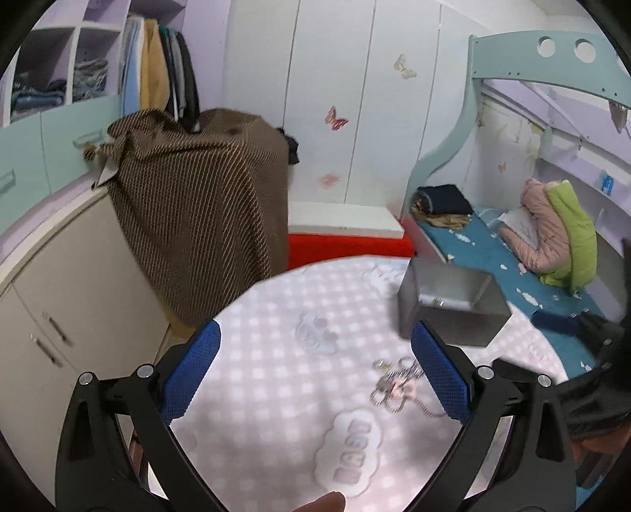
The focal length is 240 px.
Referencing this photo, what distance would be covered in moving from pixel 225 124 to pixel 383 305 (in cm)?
96.5

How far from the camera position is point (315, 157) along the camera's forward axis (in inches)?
49.68

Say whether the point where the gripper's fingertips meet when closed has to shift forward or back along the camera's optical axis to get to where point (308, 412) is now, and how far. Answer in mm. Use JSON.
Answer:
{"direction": "forward", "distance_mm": 67}

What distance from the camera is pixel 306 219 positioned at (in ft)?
3.984

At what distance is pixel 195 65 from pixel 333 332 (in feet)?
4.366

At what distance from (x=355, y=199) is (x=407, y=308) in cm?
120.9

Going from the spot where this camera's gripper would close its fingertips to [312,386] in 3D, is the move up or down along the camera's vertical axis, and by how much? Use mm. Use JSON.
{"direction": "down", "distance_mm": 102}

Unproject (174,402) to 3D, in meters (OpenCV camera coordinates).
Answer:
(-0.048, 0.051, 0.060)

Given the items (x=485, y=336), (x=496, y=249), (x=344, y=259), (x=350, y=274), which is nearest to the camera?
(x=485, y=336)

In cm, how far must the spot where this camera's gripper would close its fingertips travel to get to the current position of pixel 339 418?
14.1

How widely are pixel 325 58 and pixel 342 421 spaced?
4.536 ft

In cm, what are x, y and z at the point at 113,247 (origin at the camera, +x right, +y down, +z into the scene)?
(-63.0, -1.8, 56.0)

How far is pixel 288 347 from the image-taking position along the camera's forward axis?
261 millimetres

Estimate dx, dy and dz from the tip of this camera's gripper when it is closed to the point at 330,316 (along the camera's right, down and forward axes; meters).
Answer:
(0.019, 0.047, 0.175)

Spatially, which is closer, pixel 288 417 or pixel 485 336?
pixel 288 417

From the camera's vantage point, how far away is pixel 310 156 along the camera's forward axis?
4.134ft

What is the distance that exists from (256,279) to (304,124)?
896 mm

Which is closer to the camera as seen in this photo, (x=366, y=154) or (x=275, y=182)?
(x=275, y=182)

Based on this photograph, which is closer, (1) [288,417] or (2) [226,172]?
(1) [288,417]

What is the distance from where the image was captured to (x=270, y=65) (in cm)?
94.6

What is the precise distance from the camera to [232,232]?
604 millimetres

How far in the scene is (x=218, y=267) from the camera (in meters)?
0.658

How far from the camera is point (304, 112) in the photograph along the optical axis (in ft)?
3.652

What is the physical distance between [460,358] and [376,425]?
17.0 cm

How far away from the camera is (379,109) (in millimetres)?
1112

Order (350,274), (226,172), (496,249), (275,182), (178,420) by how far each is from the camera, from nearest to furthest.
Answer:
(178,420) → (350,274) → (226,172) → (275,182) → (496,249)

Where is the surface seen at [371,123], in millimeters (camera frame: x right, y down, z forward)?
(304, -705, 1161)
